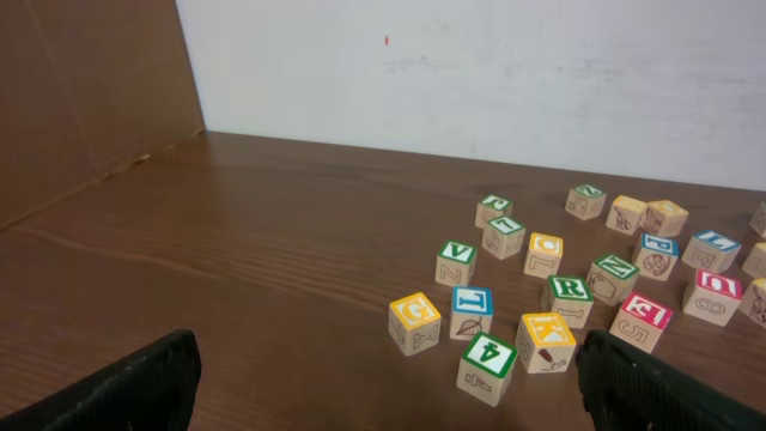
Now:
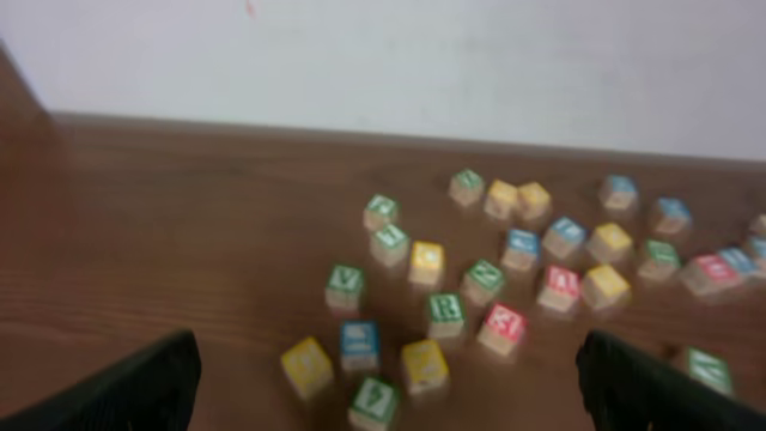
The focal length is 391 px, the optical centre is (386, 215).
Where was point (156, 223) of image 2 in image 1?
[280, 204]
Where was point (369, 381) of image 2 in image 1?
[483, 338]
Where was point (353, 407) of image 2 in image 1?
[466, 359]
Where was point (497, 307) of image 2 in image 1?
[634, 296]
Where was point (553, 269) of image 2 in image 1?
[704, 274]
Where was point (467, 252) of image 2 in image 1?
[587, 257]
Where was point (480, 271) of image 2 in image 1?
[609, 263]
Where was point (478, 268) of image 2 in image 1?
[606, 261]
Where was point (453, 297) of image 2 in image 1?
[578, 281]
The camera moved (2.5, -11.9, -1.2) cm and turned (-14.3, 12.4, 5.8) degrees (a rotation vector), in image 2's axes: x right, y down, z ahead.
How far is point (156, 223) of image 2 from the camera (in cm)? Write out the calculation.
Match in image 1: (280, 204)
Lens distortion: small
With the camera's turn undone = (280, 204) rotated by (14.3, -12.4, -5.8) degrees = (169, 115)
Shift in y = 115 - 223 = -108 px
Pixels from centre = 115 - 215 = -100 px
Depth = (focal length * move down - pixels from centre * move ahead) / shift = (391 * (-11.9) - (-100) * (-1.2)) / (-108) = (-4652.9 - 120) / (-108) = -4772.9 / (-108) = 44.2 cm
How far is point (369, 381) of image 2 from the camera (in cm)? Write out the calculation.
Match in image 1: (483, 338)
Lens distortion: small
With the camera's turn undone = (483, 338) rotated by (14.3, -12.4, -5.8) degrees = (400, 229)
Shift in y = 229 - 381 = -152 px
Pixels from centre = 229 - 215 = 14 px
Depth = (focal length * move down - pixels from centre * move ahead) / shift = (391 * (-11.9) - 14 * (-1.2)) / (-152) = (-4652.9 - (-16.8)) / (-152) = -4636.1 / (-152) = 30.5 cm
